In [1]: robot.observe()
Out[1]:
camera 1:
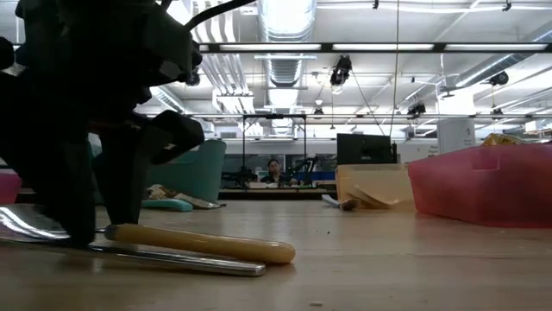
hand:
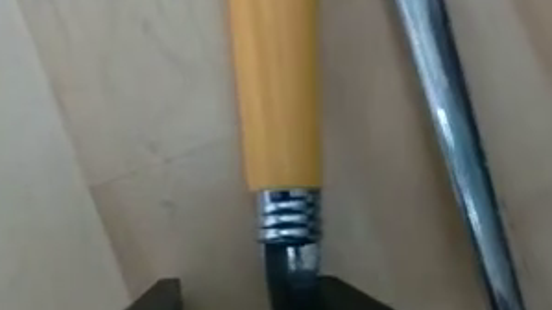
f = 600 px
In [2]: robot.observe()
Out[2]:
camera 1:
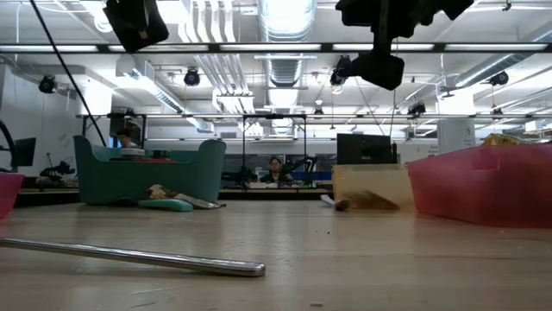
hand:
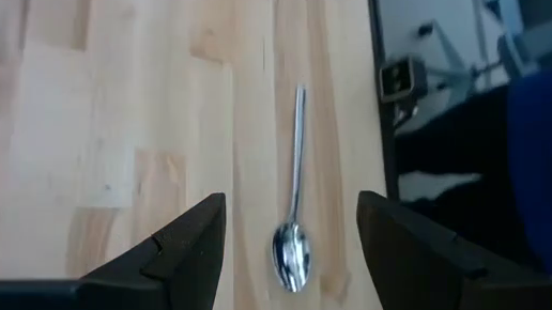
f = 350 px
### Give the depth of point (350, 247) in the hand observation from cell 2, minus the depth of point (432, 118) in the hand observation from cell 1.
250 mm

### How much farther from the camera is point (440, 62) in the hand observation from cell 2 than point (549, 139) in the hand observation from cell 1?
1680 mm

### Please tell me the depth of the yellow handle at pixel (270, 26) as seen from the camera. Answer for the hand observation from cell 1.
about 100 mm

